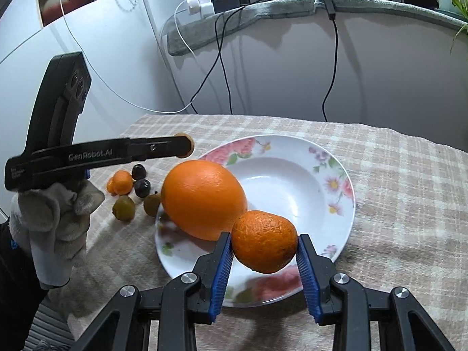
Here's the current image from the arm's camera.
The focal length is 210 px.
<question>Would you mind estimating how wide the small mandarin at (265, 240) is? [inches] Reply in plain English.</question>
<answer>Side to side, the width of the small mandarin at (265, 240) is about 1.4 in.</answer>
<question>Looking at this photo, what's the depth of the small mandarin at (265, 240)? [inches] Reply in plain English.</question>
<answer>Measured from the camera, the small mandarin at (265, 240) is 4.0 in away.</answer>
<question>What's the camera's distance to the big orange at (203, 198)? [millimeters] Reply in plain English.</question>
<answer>In camera coordinates, the big orange at (203, 198) has a depth of 146 mm.</answer>
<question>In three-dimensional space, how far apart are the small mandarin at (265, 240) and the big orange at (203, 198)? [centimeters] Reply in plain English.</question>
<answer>The straight-line distance between the small mandarin at (265, 240) and the big orange at (203, 198) is 6.5 cm.</answer>
